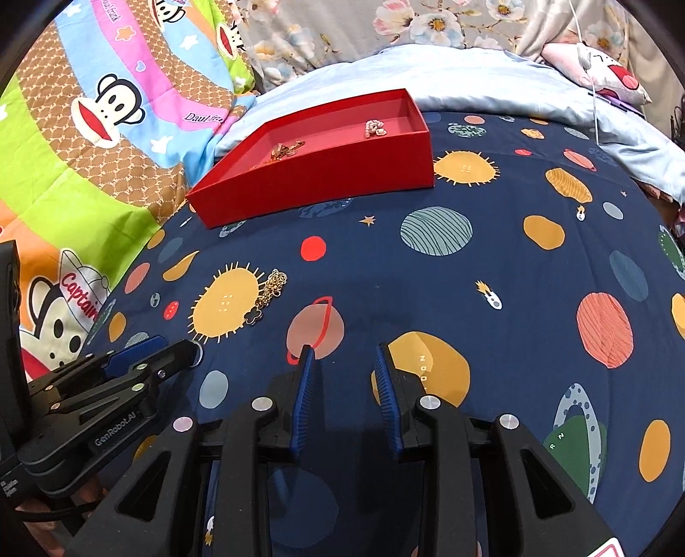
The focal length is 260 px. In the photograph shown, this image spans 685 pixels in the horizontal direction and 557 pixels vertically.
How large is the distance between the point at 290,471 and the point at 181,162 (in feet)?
1.678

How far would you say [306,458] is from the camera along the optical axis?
0.105m

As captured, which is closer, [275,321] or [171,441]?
[171,441]

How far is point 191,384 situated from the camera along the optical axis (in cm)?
14.6

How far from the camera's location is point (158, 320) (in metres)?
0.197

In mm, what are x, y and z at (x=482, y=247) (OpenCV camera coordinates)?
(88, -27, 152)

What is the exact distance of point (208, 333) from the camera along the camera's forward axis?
17.1 centimetres

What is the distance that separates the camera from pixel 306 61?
85.2 cm

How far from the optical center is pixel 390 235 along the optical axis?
0.587 ft

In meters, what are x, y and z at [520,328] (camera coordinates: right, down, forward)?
(0.090, 0.020, 0.113)

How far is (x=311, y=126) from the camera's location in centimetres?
37.5

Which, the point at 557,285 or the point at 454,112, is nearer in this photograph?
the point at 557,285

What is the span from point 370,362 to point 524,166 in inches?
9.32

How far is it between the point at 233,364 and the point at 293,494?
0.281ft

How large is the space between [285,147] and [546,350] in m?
0.395

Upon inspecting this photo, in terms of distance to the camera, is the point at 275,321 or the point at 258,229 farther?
the point at 258,229

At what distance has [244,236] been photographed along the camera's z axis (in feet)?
0.765
